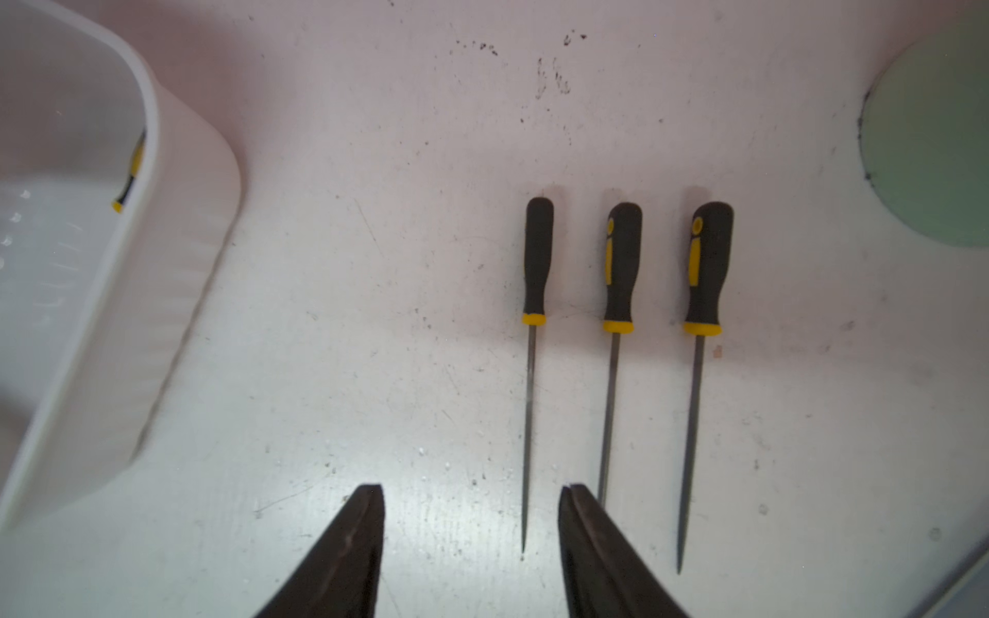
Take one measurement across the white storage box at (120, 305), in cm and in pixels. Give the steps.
True size ≈ 21.0 cm
Edge pixels: (120, 39), (120, 469)
Size in the image = 469 - 39 = 430 px
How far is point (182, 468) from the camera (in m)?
0.21
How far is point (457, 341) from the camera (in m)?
0.20
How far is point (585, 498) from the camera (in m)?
0.09
